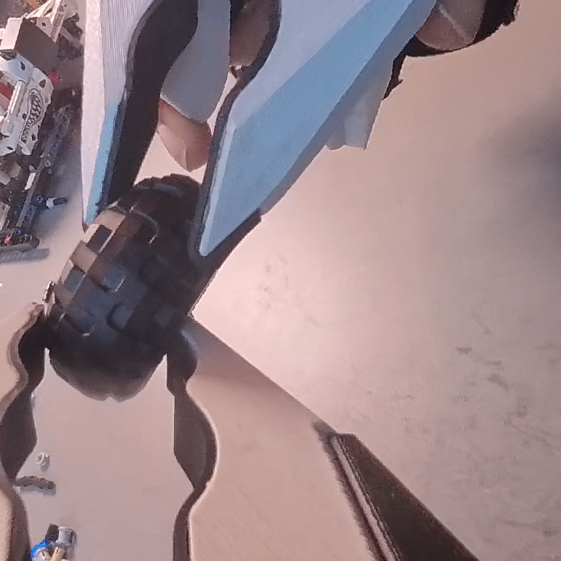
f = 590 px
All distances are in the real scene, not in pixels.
<question>how far away is point 490,449 from point 554,316
No need to be exact.</question>
<answer>2 inches or so.</answer>
<question>does point 490,238 sit further than 20 inches away from the lens</question>
<answer>No</answer>
<question>How far back from the lens is point 507,375? No need to be exact.</question>
<answer>8 inches from the camera.</answer>
<question>What's the depth of point 554,316 in this frame? No need to be exact.</question>
<answer>Somewhere near 8 inches.</answer>
